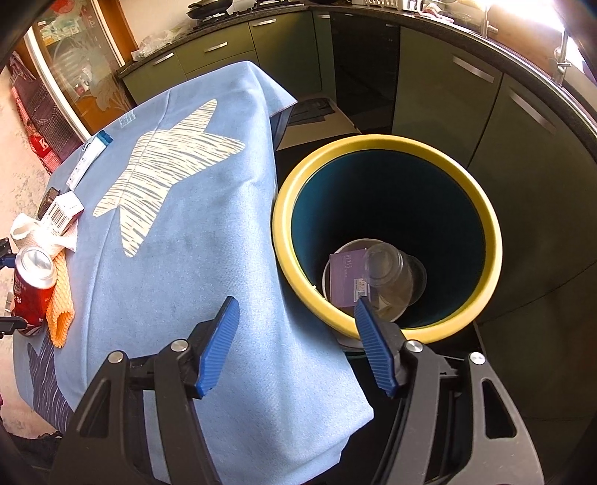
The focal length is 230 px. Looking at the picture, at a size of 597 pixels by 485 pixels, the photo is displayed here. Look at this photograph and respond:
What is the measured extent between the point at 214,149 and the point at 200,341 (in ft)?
0.62

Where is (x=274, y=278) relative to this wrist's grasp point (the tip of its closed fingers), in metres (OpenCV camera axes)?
(-0.017, -0.012, 0.034)

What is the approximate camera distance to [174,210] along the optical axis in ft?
0.57

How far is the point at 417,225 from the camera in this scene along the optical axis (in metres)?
0.29

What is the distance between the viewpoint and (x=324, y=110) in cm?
139.8

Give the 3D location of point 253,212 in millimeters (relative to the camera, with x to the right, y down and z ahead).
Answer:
(-31, -24, 166)

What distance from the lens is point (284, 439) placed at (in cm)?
9.2

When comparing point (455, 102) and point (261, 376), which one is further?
point (455, 102)

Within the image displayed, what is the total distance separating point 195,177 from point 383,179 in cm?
22.6

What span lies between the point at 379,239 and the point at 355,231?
0.04 meters

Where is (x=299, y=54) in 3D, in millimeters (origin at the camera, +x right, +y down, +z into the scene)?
(18, -1243, 1121)

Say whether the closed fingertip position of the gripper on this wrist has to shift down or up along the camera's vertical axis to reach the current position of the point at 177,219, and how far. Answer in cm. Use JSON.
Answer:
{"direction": "up", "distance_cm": 5.7}

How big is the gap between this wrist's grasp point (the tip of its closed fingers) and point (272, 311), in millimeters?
20

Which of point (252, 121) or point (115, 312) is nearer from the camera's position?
point (115, 312)

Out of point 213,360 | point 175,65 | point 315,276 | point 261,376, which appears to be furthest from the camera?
point 175,65

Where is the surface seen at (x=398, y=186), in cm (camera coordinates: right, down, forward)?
(13.5, -7.7, 27.6)

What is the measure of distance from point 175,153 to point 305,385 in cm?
25.7

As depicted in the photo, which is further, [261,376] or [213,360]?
[261,376]

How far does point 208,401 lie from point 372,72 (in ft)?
3.59

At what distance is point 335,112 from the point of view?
1373 millimetres

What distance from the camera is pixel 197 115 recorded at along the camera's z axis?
254 mm

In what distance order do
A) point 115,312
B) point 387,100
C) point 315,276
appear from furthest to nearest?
1. point 387,100
2. point 315,276
3. point 115,312

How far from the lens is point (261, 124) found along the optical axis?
0.23 metres

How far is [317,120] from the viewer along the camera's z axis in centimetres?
135.9

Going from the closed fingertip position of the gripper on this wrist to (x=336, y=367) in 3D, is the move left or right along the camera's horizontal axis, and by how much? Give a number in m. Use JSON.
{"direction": "right", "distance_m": 0.029}

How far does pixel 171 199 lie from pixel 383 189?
0.840 feet

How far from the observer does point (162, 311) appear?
0.13m
